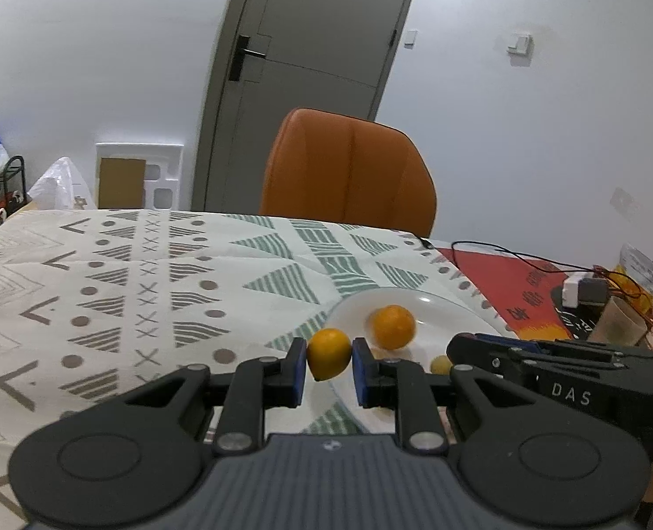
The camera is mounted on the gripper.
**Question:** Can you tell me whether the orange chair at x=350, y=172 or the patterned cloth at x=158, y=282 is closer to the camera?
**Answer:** The patterned cloth

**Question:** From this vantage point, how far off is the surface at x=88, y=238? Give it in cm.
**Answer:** About 32.0 cm

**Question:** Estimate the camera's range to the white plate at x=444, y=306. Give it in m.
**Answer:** About 0.328 m

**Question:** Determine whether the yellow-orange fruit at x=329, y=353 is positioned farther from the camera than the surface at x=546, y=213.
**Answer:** No

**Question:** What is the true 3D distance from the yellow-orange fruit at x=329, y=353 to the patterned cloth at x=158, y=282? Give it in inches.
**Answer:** About 9.0 in

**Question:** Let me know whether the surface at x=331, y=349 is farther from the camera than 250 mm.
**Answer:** No

